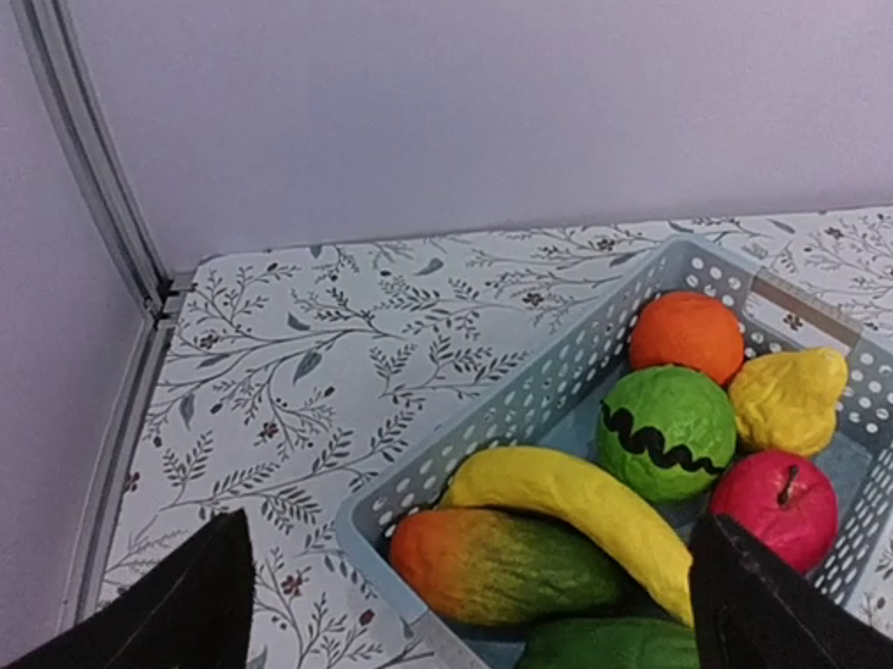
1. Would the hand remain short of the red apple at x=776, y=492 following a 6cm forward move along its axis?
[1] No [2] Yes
2
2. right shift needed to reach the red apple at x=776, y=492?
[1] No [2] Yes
2
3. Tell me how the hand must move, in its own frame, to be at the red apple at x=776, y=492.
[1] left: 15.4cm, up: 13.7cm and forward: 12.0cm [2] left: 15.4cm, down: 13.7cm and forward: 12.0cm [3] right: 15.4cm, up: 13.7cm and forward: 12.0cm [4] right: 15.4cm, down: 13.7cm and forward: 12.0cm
4
